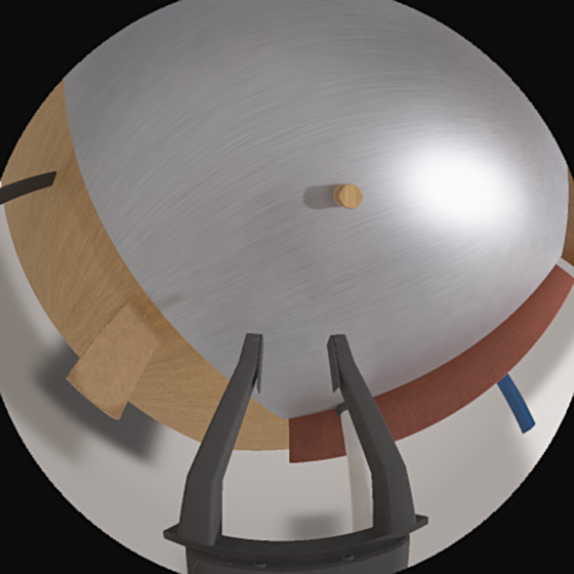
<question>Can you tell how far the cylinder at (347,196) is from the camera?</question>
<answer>5.8 in</answer>
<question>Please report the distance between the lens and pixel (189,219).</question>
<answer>7.0 in</answer>
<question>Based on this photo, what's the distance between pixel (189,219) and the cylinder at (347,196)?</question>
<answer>6.4 in</answer>
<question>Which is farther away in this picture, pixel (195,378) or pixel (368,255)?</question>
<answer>pixel (195,378)</answer>
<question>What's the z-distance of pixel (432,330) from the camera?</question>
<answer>10.5 in</answer>
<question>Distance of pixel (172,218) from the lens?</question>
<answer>6.9 in</answer>
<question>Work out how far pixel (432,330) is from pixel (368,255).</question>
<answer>8.5 in</answer>
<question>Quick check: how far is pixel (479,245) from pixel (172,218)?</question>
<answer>16.8 in</answer>
